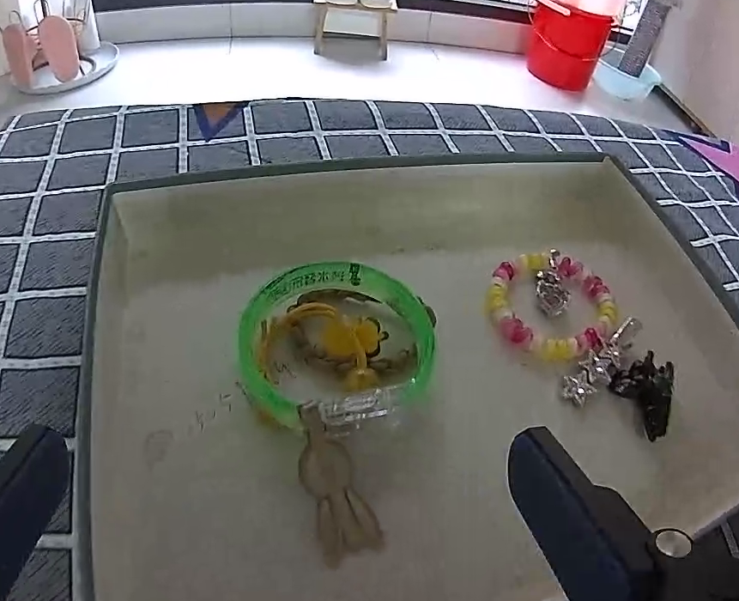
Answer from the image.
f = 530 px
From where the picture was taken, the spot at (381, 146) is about 0.32 meters away.
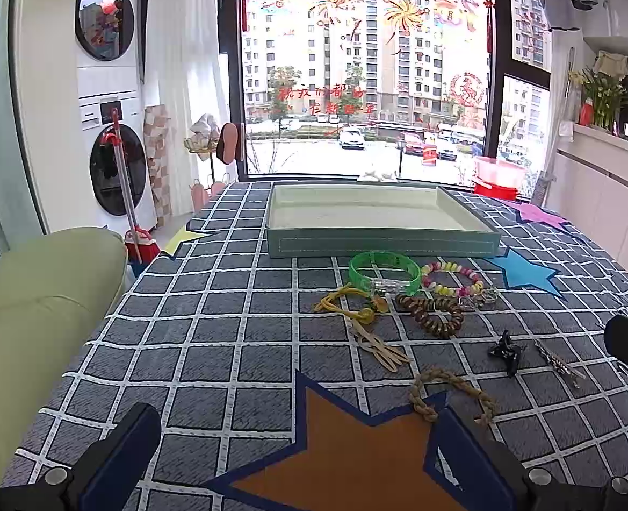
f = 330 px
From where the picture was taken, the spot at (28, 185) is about 0.64 meters away.
